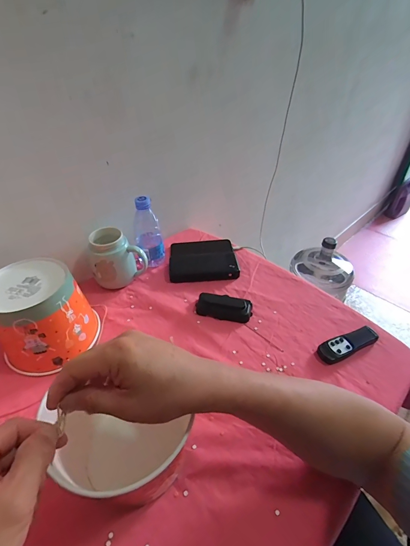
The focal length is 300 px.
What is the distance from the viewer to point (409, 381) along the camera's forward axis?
498mm

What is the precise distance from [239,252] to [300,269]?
25.55 inches

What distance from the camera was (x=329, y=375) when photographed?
1.612 ft

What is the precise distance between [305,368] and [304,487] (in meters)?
0.172

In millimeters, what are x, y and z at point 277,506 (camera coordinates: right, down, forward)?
(87, 283, 361)

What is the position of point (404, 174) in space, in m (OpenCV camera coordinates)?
(1.472, -0.728, 2.201)

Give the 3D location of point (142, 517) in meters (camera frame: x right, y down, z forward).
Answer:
(-0.074, 0.288, 0.352)

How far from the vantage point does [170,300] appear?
0.612m

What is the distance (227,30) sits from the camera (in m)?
0.655

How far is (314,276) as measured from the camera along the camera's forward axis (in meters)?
1.287

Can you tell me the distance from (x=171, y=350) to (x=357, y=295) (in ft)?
5.637

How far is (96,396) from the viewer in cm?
25.9

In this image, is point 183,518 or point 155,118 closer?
point 183,518

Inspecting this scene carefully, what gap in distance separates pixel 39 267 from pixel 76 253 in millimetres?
122

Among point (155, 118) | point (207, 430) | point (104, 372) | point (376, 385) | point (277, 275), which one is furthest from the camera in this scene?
point (155, 118)

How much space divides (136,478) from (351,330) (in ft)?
1.406

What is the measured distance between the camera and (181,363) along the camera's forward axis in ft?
0.889

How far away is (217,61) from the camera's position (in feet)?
2.264

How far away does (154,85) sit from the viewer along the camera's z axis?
74.9cm

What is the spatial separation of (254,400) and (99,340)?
1.153ft

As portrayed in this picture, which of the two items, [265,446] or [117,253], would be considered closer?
[265,446]

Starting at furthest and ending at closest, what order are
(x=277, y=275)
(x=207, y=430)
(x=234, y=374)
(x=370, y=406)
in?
(x=277, y=275) > (x=207, y=430) > (x=370, y=406) > (x=234, y=374)

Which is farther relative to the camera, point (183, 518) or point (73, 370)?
point (183, 518)
